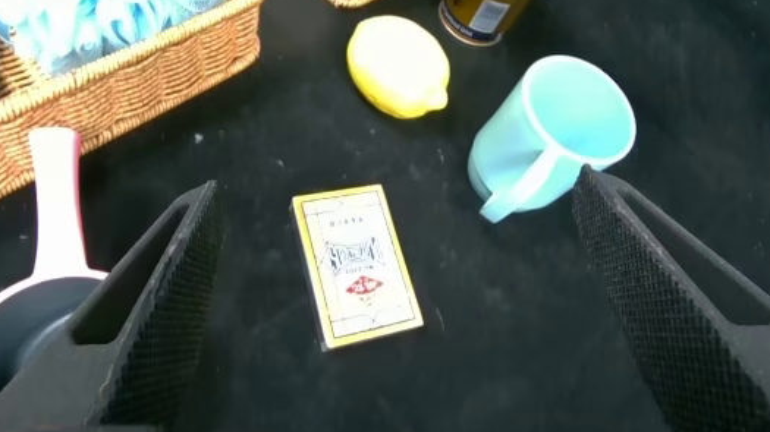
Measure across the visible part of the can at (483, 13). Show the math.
Physical span ≈ 7.2 cm
Opposite edges: (443, 24), (527, 3)
Apparent span = √((527 − 443)² + (24 − 3)²) = 87 px
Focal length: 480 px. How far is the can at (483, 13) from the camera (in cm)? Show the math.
Depth = focal length × physical span / apparent span = 480 × 7.2 / 87 = 39.7 cm
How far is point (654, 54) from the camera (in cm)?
48.0
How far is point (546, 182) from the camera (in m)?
0.290
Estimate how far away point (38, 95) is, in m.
0.238
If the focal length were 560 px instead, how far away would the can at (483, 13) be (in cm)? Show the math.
Depth = focal length × physical span / apparent span = 560 × 7.2 / 87 = 46.3 cm
